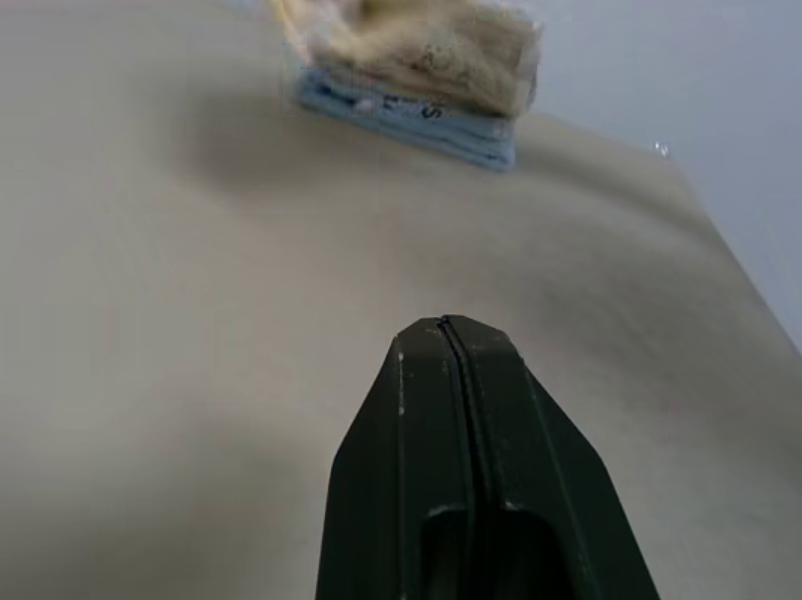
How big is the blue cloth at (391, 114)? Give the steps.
True span: about 15.5 cm
Edges: (296, 89), (513, 147)
Span in pixels = sqrt((513 - 296)^2 + (147 - 89)^2) = 225 px
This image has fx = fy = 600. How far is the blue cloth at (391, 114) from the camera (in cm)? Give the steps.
Depth = focal length * true span / span in pixels = 600 * 15.5 / 225 = 41.3 cm
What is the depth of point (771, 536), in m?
0.183
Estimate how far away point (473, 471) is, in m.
0.062
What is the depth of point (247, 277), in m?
0.214
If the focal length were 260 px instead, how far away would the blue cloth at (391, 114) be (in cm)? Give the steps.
Depth = focal length * true span / span in pixels = 260 * 15.5 / 225 = 17.9 cm
